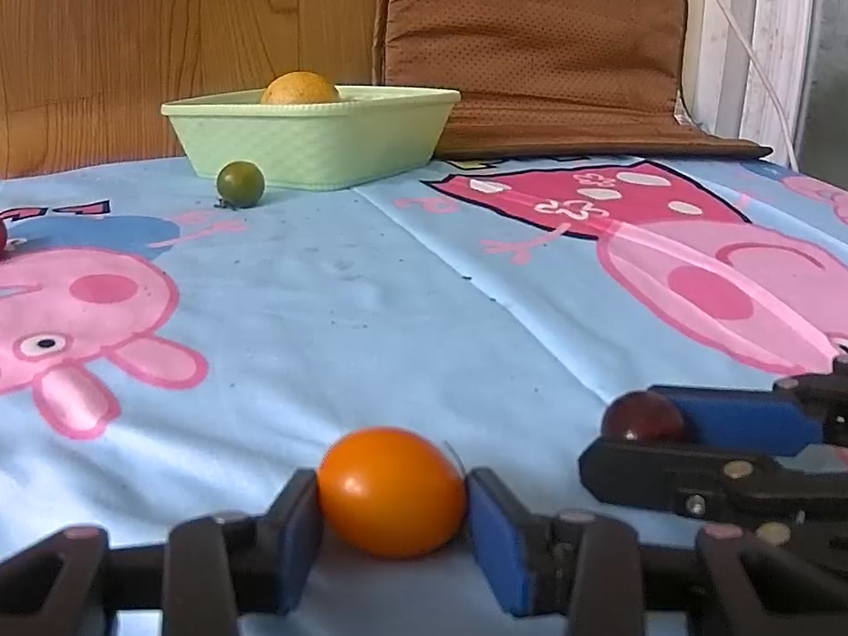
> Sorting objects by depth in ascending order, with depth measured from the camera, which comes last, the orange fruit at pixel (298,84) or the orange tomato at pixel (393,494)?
the orange fruit
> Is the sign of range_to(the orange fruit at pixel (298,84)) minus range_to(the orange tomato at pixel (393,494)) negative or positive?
positive
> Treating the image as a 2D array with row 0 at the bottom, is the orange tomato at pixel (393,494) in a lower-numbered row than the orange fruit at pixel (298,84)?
yes
